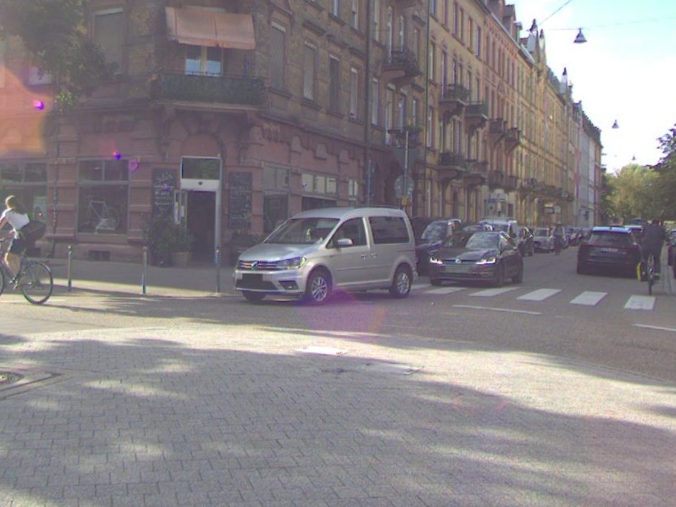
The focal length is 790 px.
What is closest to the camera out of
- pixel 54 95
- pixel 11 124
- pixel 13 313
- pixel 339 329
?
pixel 339 329

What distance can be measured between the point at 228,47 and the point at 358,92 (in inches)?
425

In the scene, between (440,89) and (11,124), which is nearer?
(11,124)

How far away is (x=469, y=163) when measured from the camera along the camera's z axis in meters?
53.9

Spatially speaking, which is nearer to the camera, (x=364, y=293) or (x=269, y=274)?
(x=269, y=274)

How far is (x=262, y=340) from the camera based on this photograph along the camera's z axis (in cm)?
845

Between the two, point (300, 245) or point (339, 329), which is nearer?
point (339, 329)

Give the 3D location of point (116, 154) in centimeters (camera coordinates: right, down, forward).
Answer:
(-761, -325, 2641)

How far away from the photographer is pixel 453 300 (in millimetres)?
14769

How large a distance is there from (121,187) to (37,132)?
12.2 ft

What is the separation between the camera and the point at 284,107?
1023 inches

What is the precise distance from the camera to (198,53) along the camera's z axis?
23.0m

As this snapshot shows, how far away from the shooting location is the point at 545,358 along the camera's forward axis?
8495 millimetres

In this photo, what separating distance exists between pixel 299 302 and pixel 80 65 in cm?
870

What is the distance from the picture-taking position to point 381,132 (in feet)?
120

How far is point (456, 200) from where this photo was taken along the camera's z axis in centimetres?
5088

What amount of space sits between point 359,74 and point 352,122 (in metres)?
2.16

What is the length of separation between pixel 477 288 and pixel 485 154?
43.4 m

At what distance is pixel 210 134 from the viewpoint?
76.5 ft

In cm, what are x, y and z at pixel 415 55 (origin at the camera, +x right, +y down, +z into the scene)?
(385, -973, 4115)

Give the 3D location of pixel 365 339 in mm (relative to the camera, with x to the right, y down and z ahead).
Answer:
(282, 904, 9009)

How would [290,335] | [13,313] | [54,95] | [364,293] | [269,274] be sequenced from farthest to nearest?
[54,95] > [364,293] > [269,274] > [13,313] > [290,335]

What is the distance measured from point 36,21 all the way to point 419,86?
89.3 feet
